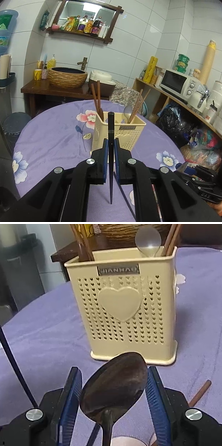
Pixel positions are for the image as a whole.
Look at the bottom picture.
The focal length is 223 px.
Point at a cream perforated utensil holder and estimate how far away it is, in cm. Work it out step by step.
Pixel: (122, 307)
Endpoints: (78, 306), (175, 306)
Span in the image = 175 - 78 = 97 px
Actual span ≈ 13.2 cm
Distance from the camera = focal length * actual span / span in the image = 223 * 13.2 / 97 = 30.3 cm
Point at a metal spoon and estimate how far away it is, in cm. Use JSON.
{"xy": [112, 394], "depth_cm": 10.7}
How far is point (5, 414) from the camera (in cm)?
28.4
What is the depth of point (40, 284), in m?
1.23
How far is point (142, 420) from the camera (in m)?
0.25
